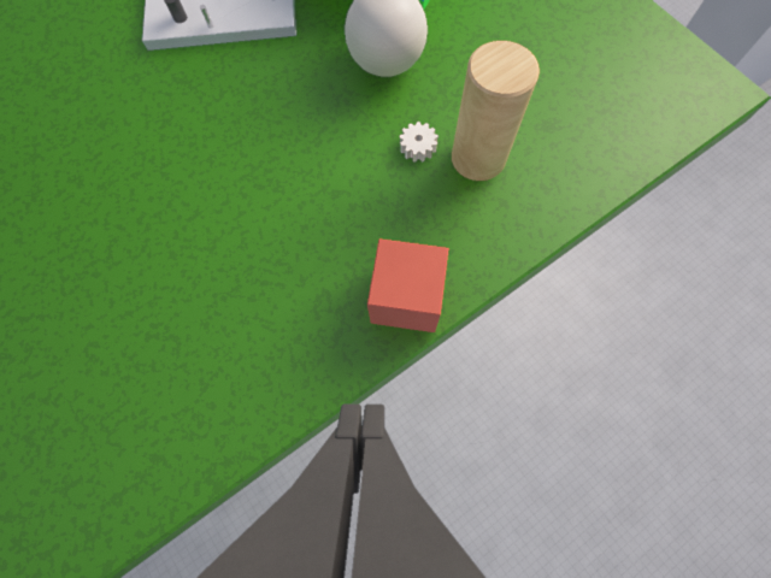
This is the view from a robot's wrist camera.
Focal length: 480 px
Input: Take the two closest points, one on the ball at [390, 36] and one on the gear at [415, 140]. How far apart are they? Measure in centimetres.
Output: 3.8
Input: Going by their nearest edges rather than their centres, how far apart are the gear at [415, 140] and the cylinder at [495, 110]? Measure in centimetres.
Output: 1.1
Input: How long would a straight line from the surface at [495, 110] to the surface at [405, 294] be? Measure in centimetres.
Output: 11.1
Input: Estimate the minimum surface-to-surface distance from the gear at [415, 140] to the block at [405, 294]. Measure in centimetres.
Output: 7.9
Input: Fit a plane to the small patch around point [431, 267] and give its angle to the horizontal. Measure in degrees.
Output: 0
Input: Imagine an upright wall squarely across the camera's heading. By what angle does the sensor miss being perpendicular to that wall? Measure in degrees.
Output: 19
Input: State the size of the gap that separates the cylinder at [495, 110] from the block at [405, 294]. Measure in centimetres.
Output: 7.0
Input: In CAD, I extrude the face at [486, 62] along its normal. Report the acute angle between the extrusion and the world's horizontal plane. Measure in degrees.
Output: 90
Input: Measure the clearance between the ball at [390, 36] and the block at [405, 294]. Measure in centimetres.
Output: 13.4
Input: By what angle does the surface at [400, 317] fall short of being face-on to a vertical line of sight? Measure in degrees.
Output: 90
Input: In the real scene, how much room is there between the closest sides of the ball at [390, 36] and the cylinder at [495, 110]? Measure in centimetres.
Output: 5.8
